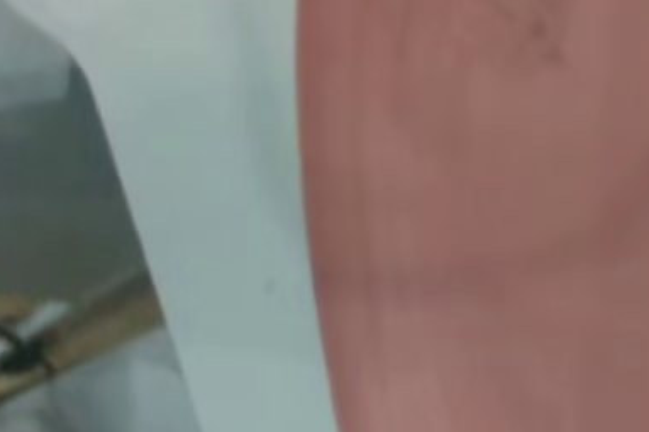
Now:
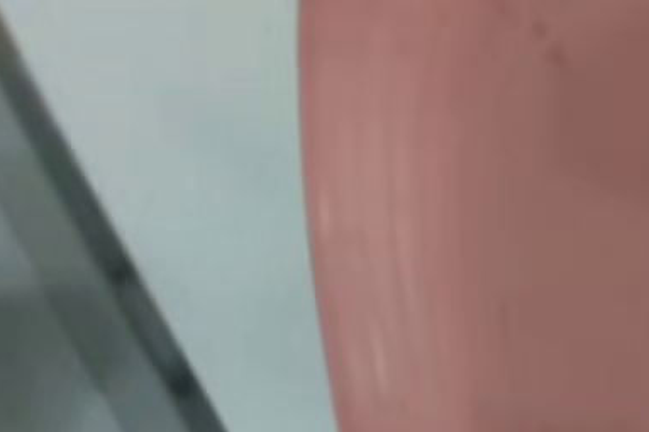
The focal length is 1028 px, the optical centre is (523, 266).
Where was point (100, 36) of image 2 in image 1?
[296, 423]
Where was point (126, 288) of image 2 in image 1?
out of view
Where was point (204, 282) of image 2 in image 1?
out of view
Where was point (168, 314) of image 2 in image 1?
out of view
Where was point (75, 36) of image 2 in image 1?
[270, 421]
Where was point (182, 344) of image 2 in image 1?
out of view
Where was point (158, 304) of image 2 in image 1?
out of view
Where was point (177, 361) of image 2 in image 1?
out of view
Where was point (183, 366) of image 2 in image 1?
out of view
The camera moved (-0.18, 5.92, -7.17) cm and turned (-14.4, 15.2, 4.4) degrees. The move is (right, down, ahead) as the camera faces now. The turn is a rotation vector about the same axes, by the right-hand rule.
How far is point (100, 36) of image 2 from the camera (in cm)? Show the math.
Match in image 1: (296, 423)
Lens distortion: small
Without the rotation = (296, 423) rotated by (14.4, -15.2, -4.4) degrees = (-9, 194)
Parallax in y = 194 - 36 = 158 px
Pixels from centre = 194 - 266 = -72 px
Depth = (focal length * move down - pixels from centre * move ahead) / parallax = (1028 * 5.92 - (-72) * (-7.17)) / 158 = (6085.76 - 516.24) / 158 = 5569.52 / 158 = 35.3 cm
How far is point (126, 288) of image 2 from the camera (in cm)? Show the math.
Match in image 1: out of view, so can't triangulate
Depth: about 36.3 cm
